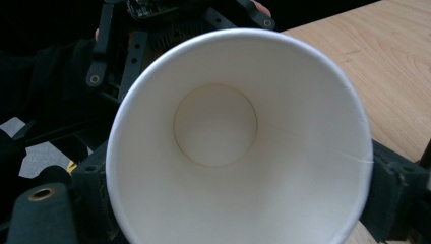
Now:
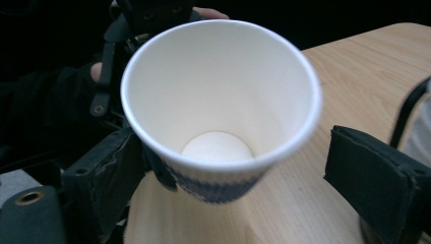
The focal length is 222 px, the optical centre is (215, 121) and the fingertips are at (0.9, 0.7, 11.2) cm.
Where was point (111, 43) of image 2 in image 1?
[110, 4]
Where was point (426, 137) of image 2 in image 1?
out of view
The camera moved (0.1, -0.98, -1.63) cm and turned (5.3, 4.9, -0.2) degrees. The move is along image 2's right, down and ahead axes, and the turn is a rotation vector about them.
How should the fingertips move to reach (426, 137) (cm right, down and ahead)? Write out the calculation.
Match in image 1: out of view, so can't triangulate
Depth by eye ≈ 11.9 cm
Right of the camera ≈ 11.5 cm
Down from the camera ≈ 0.9 cm
From the fingertips = (right, down, depth) - fingertips = (11.5, 0.9, 11.9) - (0.9, 0.7, 11.2) = (10.6, 0.2, 0.7) cm
Between the fingers? no
